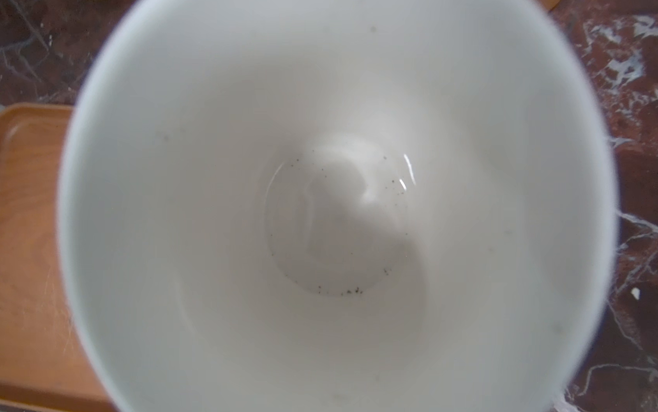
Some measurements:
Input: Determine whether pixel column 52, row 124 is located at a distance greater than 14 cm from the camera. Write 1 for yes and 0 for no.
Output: 1
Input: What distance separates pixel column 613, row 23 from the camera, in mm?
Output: Approximately 212 mm.
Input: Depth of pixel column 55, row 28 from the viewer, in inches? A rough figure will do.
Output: 10 in or so.
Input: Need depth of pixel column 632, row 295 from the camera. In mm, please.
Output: Pixel column 632, row 295 sits about 183 mm away.
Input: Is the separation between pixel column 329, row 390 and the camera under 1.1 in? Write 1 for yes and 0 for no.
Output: 0
